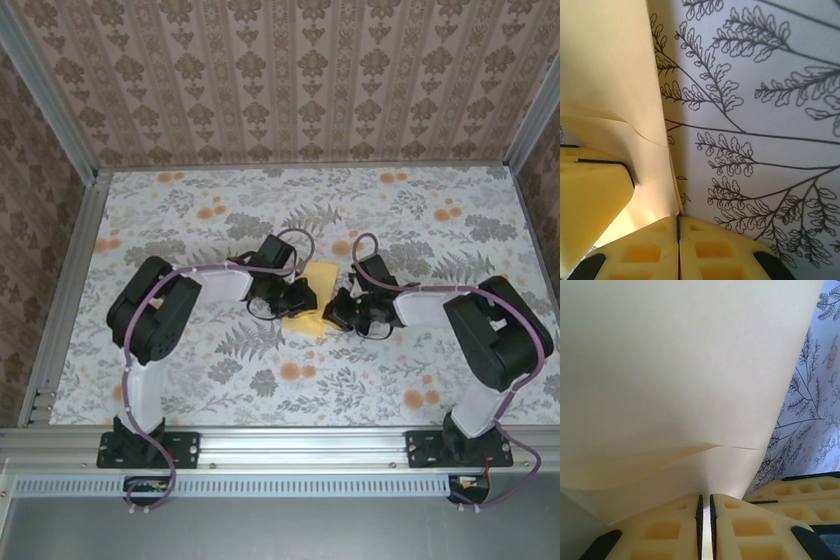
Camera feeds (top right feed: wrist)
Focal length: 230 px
Q1. What forward distance along the tool axis separates the fingertips from the cloth at column 610, row 76?
Options: 2.9 cm | 1.8 cm
A1. 1.8 cm

Q2. Relative to the hand, does the cloth at column 610, row 76 fall on the left or right?
Options: left | right
A2. left

